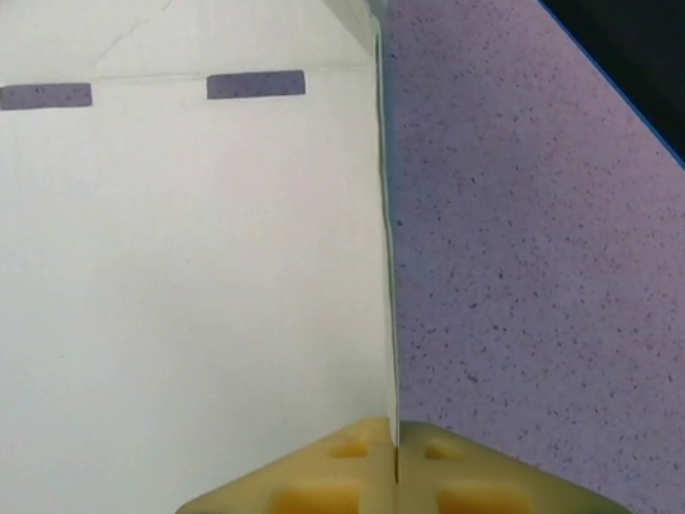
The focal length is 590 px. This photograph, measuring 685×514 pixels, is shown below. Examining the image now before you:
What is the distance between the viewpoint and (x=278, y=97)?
0.126m

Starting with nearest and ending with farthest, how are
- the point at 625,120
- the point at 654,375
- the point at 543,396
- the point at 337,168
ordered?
the point at 337,168 < the point at 543,396 < the point at 654,375 < the point at 625,120

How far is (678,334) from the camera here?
0.421 meters

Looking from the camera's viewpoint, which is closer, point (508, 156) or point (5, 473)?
point (5, 473)

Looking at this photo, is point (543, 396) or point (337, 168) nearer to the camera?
point (337, 168)

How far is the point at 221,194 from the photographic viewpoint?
12.9cm

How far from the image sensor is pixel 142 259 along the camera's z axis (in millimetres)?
130

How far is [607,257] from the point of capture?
42.6 centimetres

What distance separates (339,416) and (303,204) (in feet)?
0.152

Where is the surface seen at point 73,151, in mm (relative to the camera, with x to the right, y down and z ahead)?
(-57, -22, 128)

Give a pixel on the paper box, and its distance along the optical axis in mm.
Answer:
(162,287), 131 mm

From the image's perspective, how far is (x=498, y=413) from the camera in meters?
0.362

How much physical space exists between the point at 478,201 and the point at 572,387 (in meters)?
0.140

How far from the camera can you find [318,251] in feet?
0.421

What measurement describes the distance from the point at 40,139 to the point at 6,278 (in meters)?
0.031

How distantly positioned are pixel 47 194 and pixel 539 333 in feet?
1.082

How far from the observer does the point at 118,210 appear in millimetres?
130

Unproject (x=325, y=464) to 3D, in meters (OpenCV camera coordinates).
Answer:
(-0.002, 0.027, 0.078)
